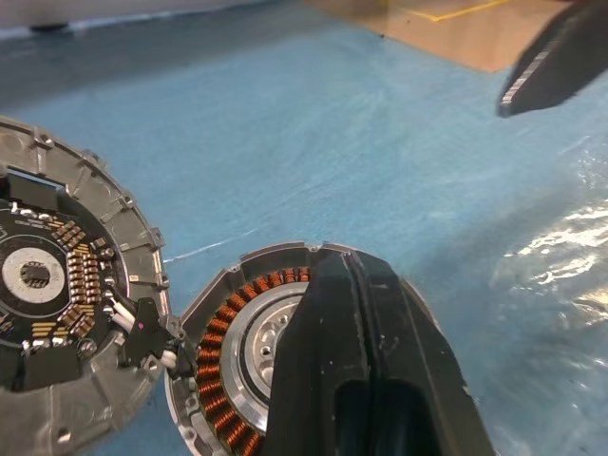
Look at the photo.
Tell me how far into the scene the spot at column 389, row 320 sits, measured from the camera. About 6.9 centimeters.
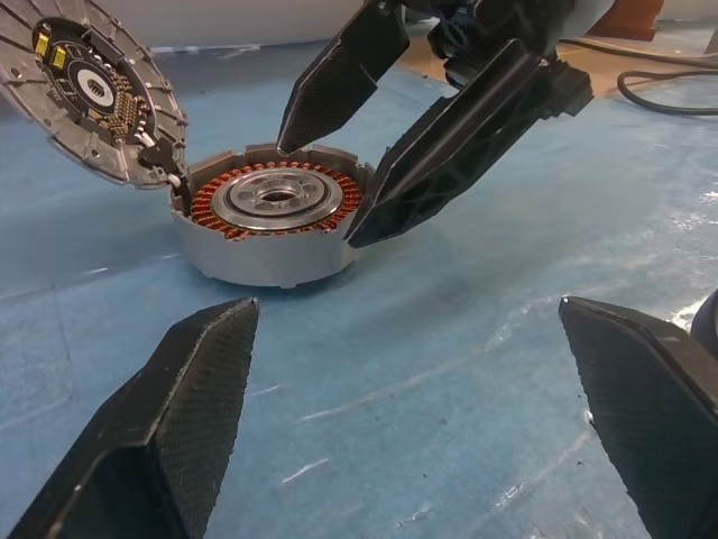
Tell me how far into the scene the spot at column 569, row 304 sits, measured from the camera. About 9.7 centimeters.
